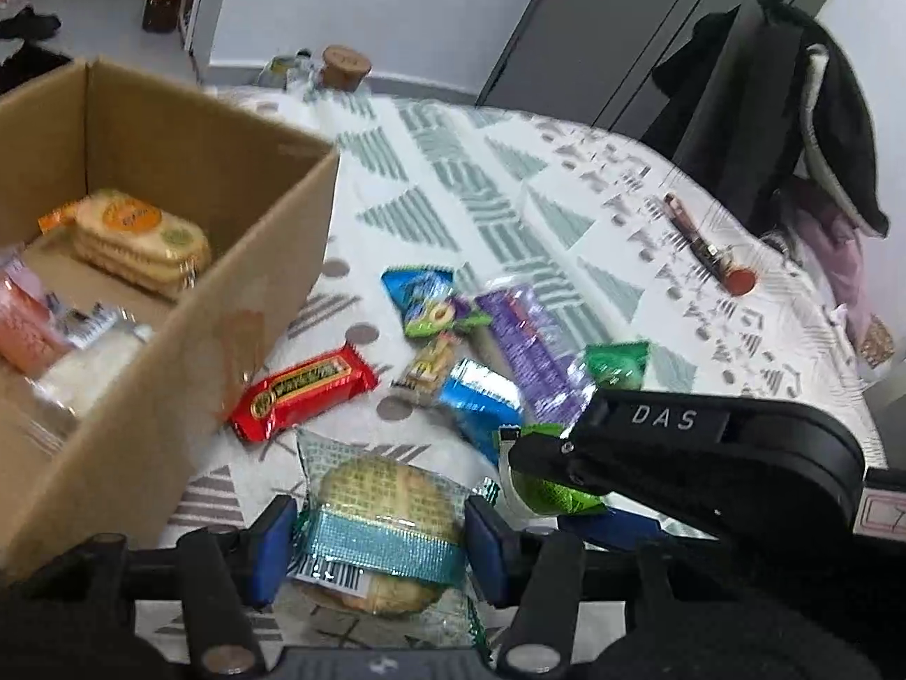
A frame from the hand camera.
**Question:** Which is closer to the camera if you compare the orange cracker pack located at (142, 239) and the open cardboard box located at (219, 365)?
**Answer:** the open cardboard box

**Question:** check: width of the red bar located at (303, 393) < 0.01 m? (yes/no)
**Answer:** no

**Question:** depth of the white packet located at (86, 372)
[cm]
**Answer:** around 17.7 cm

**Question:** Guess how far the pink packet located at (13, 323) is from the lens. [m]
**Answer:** around 0.168 m

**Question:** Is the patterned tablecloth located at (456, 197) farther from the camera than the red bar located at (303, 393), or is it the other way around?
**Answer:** the patterned tablecloth

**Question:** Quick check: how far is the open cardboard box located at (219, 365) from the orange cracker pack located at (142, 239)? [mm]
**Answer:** around 109 mm

